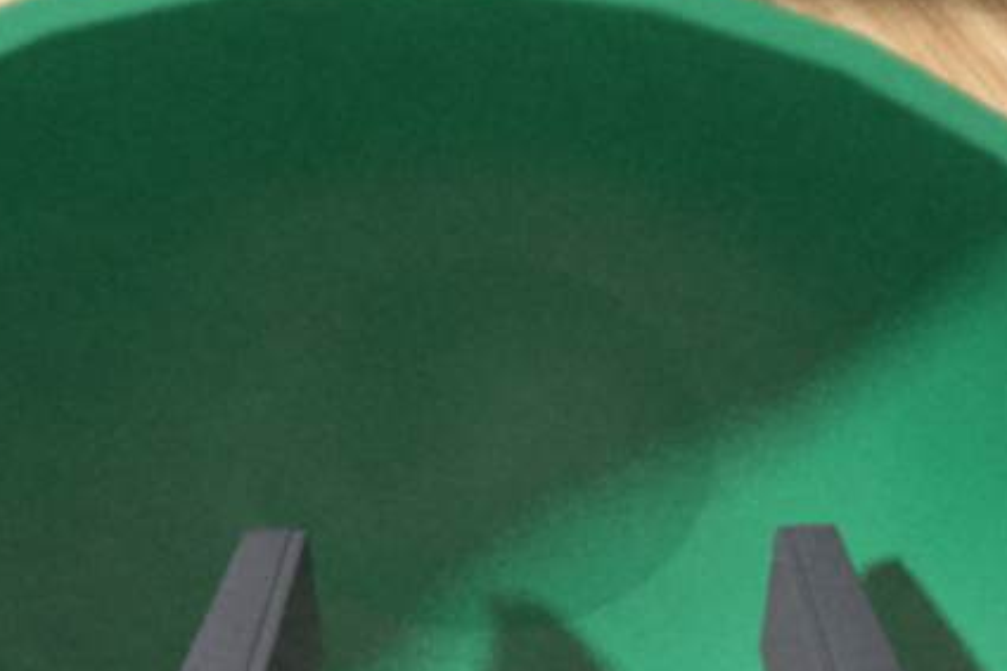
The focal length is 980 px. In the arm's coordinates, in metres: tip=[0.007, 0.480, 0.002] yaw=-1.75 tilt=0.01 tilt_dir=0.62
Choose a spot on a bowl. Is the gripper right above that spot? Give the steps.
Bowl: pixel (496, 387)
Spot straight below the gripper: (544, 482)
Error right in the image: about -0.007 m
Error up in the image: about 0.019 m
Image right, in the arm's axes = (cos(yaw), sin(yaw)) = (cos(-1.75), sin(-1.75)) = (-0.178, -0.984)
Image up, in the arm's axes = (-sin(yaw), cos(yaw)) = (0.984, -0.178)
Move = error right * image right + error up * image up = -0.007 * (-0.178, -0.984) + 0.019 * (0.984, -0.178) = (0.020, 0.004) m
Goal = tip + move = (0.007, 0.480) + (0.020, 0.004) = (0.027, 0.484) m
Distance to move = sqrt(0.020^2 + 0.004^2) = 0.02040 m
Lined up (within 0.02 m)? 0.02040 >= 0.02, so no
